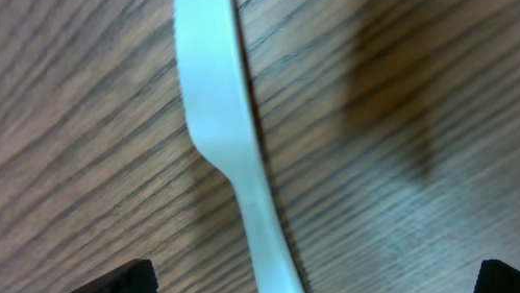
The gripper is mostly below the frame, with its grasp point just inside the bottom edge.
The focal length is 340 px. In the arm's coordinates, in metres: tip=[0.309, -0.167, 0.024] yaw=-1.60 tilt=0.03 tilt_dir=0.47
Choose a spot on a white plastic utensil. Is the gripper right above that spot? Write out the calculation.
White plastic utensil: pixel (215, 94)
Where the gripper would land: (312, 213)
Error right in the picture ≈ -0.031 m
Error up in the picture ≈ 0.045 m
Picture right, in the arm's axes = (cos(yaw), sin(yaw)) = (cos(-1.60), sin(-1.60)) = (-0.029, -1.000)
Picture up, in the arm's axes = (-sin(yaw), cos(yaw)) = (1.000, -0.029)
Move = error right × picture right + error up × picture up = -0.031 × (-0.029, -1.000) + 0.045 × (1.000, -0.029) = (0.046, 0.030) m
New position = tip + move = (0.309, -0.167) + (0.046, 0.030) = (0.355, -0.137) m
Length of the move = √(0.046² + 0.030²) = 0.055 m
Lined up (within 0.02 m)? 0.055 ≥ 0.02, so no
